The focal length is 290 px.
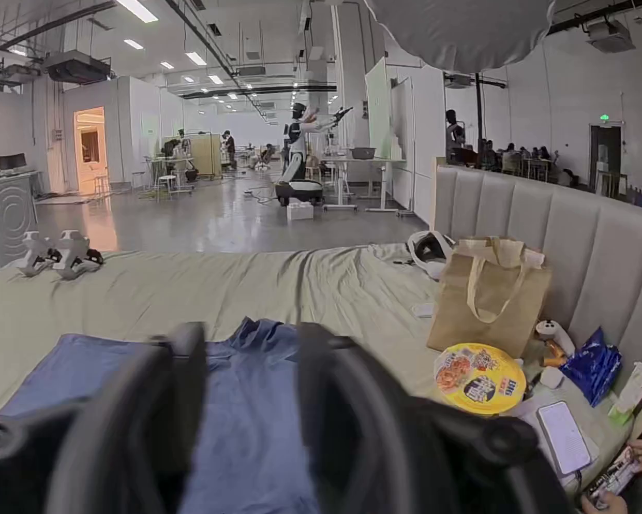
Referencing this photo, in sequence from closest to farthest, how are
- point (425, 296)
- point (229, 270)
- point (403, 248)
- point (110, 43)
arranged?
1. point (425, 296)
2. point (229, 270)
3. point (403, 248)
4. point (110, 43)

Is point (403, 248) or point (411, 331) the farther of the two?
point (403, 248)

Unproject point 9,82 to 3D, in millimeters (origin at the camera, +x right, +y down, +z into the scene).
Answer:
(-7253, -3940, 3221)

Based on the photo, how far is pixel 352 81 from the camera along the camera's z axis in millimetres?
5378

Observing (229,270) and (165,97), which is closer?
(229,270)

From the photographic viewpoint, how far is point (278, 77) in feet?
22.00

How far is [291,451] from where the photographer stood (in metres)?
0.40

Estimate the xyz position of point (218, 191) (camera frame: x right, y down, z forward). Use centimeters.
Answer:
(-206.6, -130.2, 557.9)

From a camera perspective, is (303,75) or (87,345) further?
(303,75)

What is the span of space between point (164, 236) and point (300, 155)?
2.31 meters

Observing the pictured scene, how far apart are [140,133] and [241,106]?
2.73 metres

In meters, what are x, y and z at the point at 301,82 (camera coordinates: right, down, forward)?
(-0.326, -4.470, 6.723)

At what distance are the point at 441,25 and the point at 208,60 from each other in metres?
7.61

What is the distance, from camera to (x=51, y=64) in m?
3.50

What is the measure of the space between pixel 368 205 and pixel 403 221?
3.092 ft

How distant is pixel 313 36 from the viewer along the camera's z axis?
596.0 cm

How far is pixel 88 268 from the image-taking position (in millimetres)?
919

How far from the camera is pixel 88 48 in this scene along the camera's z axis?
14.099ft

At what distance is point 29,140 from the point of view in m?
4.33

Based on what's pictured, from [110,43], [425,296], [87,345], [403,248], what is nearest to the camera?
[87,345]

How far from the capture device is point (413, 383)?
557mm

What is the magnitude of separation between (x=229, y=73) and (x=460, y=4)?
734.9cm

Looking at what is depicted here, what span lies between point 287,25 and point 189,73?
3.01 metres
